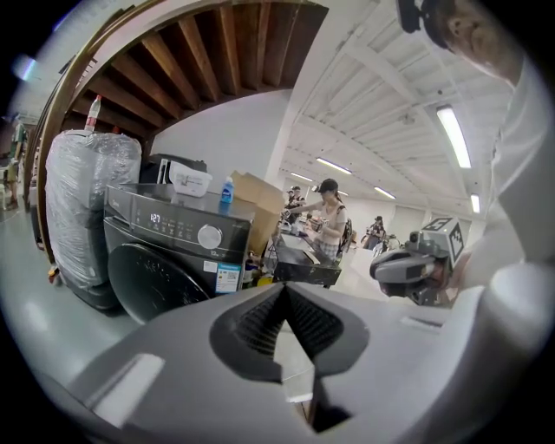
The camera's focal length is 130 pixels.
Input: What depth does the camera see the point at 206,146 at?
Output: 1.46 m
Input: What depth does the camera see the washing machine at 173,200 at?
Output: 0.33 m
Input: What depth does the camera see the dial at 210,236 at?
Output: 0.32 m
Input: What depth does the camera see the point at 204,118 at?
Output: 1.34 m
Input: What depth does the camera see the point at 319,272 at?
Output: 0.88 m
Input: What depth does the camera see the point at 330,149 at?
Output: 3.13 m
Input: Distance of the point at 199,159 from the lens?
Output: 1.48 m
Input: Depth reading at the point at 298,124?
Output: 2.37 m
